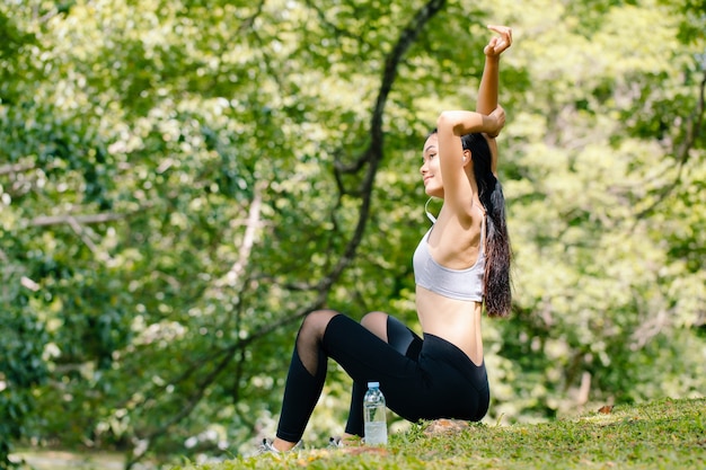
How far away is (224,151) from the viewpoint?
16.5m

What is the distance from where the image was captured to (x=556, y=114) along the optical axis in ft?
107

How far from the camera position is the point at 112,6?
17.7 m

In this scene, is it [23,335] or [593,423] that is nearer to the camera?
[593,423]

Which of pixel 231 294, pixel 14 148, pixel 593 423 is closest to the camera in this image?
pixel 593 423

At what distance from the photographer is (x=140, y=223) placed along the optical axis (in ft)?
78.2

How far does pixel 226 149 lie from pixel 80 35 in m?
2.44

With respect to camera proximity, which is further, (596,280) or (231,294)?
(596,280)

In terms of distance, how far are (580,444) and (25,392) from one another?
10920 millimetres

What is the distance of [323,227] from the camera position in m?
20.9

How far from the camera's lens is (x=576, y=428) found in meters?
6.52

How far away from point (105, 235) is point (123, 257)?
333cm

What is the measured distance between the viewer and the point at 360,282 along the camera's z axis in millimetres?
21359

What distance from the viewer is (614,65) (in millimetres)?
28828

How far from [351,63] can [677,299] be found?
9.50 meters

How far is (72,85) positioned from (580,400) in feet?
50.8

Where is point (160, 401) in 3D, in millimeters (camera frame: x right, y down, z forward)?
(-2171, 1884, 20453)

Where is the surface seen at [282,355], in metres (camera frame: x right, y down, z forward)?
(-0.79, 1.35, 20.33)

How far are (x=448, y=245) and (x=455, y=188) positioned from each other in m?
0.22

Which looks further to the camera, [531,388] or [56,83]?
[531,388]

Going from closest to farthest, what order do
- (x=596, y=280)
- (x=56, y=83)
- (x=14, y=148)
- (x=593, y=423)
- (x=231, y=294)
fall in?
(x=593, y=423)
(x=14, y=148)
(x=56, y=83)
(x=231, y=294)
(x=596, y=280)

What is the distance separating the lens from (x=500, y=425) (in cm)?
704

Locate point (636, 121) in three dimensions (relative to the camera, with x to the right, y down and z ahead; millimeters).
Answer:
(3231, -1298, 20641)
